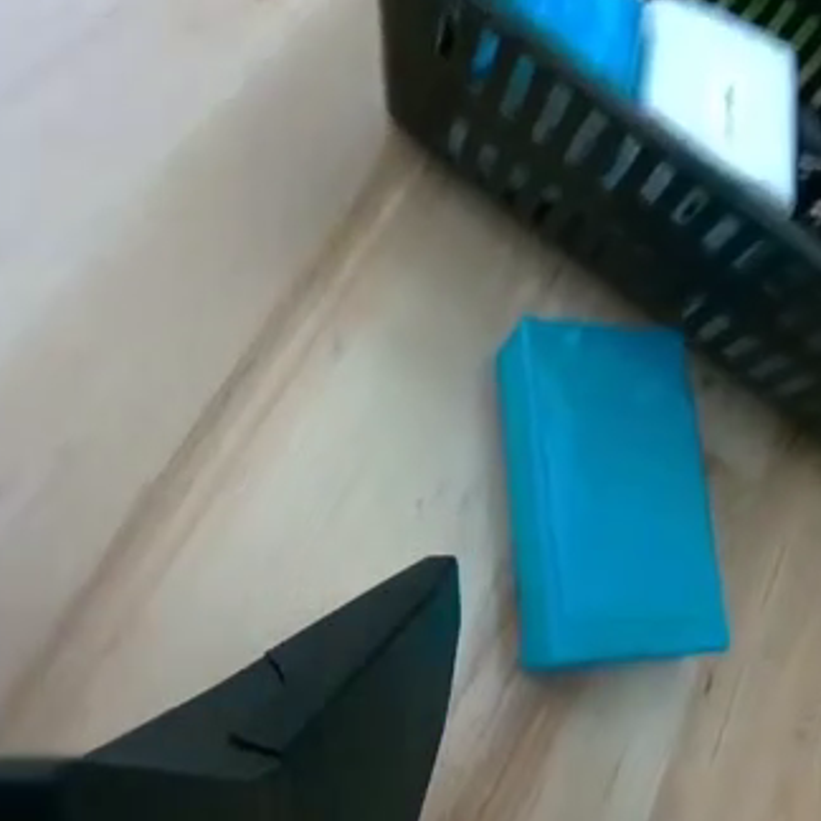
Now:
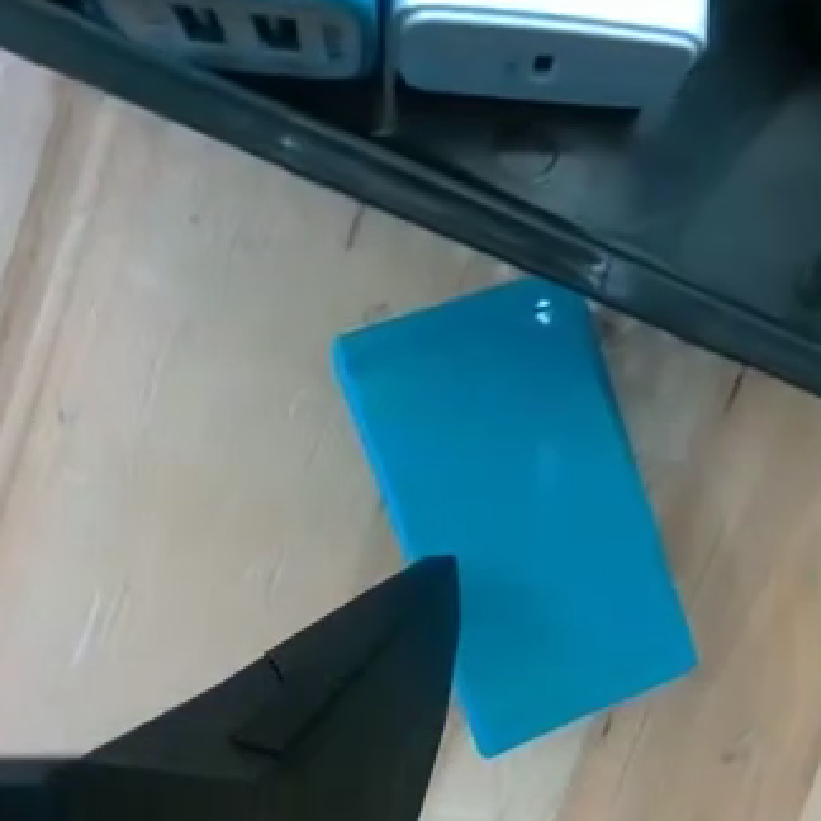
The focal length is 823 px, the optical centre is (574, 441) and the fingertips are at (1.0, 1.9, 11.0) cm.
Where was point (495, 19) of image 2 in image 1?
[690, 135]
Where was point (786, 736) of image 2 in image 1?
out of view
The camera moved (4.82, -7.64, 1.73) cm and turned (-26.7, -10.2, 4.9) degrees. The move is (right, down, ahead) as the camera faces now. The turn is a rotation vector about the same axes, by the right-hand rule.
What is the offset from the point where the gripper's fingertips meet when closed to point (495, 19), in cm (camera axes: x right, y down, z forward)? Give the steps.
Same point in image 1: (690, 135)
Lens distortion: small
With the camera's turn undone = (690, 135) rotated by (26.7, 10.2, -4.9) degrees = (865, -504)
Parallax in y = -504 - 19 = -523 px
Pixels from centre = -504 - 441 = -945 px
Depth = (focal length · move down - pixels from centre · move ahead) / parallax = (823 · (-7.64) - (-945) · 1.73) / (-523) = (-6287.72 - (-1634.85)) / (-523) = -4652.87 / (-523) = 8.9 cm
Right of the camera = (x - centre x) · depth / focal length = (495 - 574) · 8.9 / 823 = -0.9 cm
Down from the camera = (y - centre y) · depth / focal length = (19 - 441) · 8.9 / 823 = -4.6 cm
Offset = (right, down, depth) - fingertips = (-0.9, -4.6, 8.9) - (1.0, 1.9, 11.0) = (-1.9, -6.5, -2.1) cm
If I closed now, would that point be between the fingertips? no
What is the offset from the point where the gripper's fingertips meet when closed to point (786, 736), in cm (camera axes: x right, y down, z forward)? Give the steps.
Same point in image 1: out of view, so can't triangulate
Depth ≈ 14.1 cm
Right of the camera = (x - centre x) · depth / focal length = (786 - 574) · 14.1 / 823 = 3.6 cm
Down from the camera = (y - centre y) · depth / focal length = (736 - 441) · 14.1 / 823 = 5.1 cm
Offset = (right, down, depth) - fingertips = (3.6, 5.1, 14.1) - (1.0, 1.9, 11.0) = (2.6, 3.2, 3.1) cm
If I closed now, would that point be between the fingertips? no
